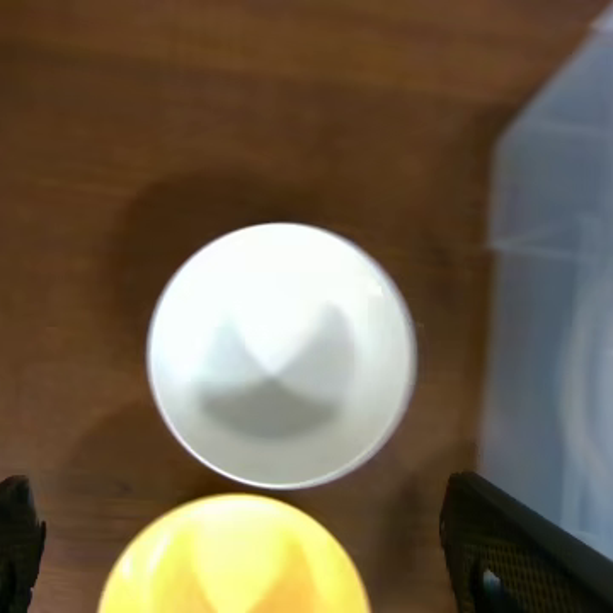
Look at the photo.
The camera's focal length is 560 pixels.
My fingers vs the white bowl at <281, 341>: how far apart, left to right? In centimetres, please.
Maybe 1.9 cm to the right.
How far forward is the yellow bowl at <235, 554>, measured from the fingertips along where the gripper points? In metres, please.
I'd say 0.129 m.
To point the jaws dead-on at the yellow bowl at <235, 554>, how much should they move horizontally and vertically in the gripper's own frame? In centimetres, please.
Move 0.6 cm to the left and 16.8 cm down.
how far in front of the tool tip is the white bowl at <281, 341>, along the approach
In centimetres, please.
19.1 cm forward.
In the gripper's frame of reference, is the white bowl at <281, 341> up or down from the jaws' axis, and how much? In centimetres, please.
In the gripper's own frame, the vertical correction needed to align with the white bowl at <281, 341> is 7.6 cm down.
